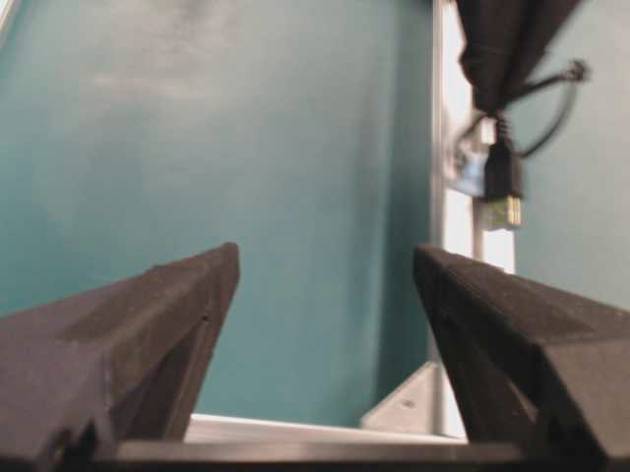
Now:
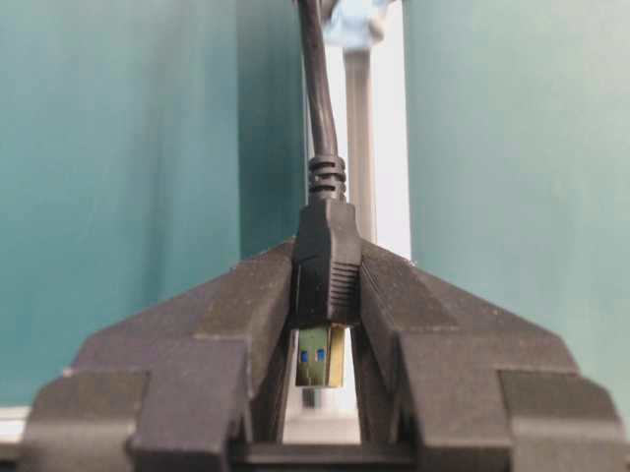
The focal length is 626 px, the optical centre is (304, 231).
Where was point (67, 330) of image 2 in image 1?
[252, 369]
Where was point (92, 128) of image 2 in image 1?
[285, 233]
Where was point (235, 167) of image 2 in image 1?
[382, 270]
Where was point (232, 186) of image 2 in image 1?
[379, 283]
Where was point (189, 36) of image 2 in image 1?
[356, 184]
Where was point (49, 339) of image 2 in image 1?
[238, 373]
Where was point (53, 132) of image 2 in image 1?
[259, 232]
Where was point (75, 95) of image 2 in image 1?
[276, 211]
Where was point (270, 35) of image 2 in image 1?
[409, 190]
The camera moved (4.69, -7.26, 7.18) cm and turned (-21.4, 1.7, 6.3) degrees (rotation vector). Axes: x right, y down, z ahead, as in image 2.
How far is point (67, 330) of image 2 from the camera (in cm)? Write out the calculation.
In image 1: (252, 369)
Lens distortion: small
Corrected for the turn = (252, 369) rotated by (21.4, -1.7, -6.3) degrees = (236, 139)
Disparity in y = 139 - 330 = -191 px
Pixels from centre = 139 - 231 = -92 px
Depth = (focal length * move down - pixels from centre * move ahead) / disparity = (626 * (-7.26) - (-92) * 7.18) / (-191) = (-4544.76 - (-660.56)) / (-191) = -3884.2 / (-191) = 20.3 cm
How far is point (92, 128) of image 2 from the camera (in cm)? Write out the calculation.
In image 1: (285, 233)
Lens distortion: small
Corrected for the turn = (285, 233) rotated by (21.4, -1.7, -6.3) degrees = (251, -8)
Disparity in x = 251 - 92 = 159 px
Pixels from centre = 251 - 304 = -53 px
Depth = (focal length * move right - pixels from centre * move ahead) / disparity = (626 * 4.69 - (-53) * 7.18) / 159 = (2935.94 - (-380.54)) / 159 = 3316.48 / 159 = 20.9 cm
